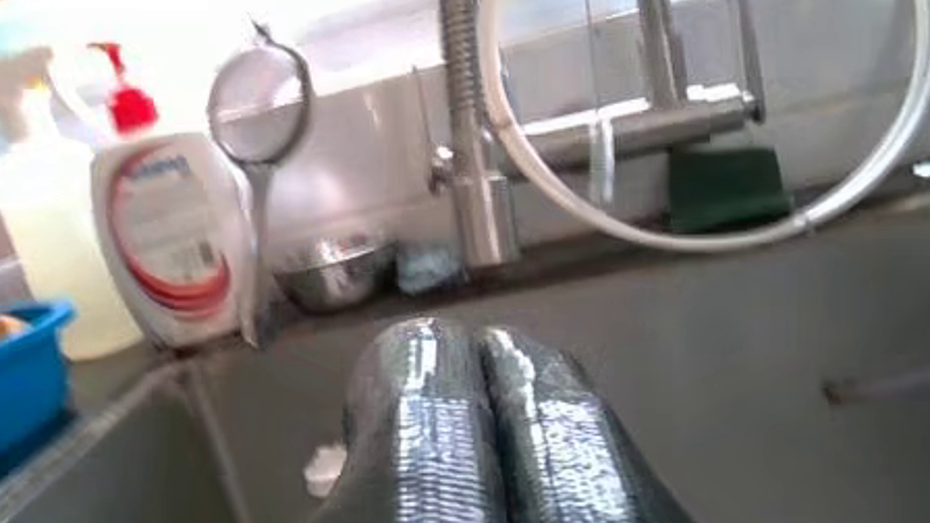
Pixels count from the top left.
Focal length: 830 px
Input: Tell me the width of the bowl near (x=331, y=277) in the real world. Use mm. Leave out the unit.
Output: 76
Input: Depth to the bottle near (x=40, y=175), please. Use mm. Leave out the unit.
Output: 539
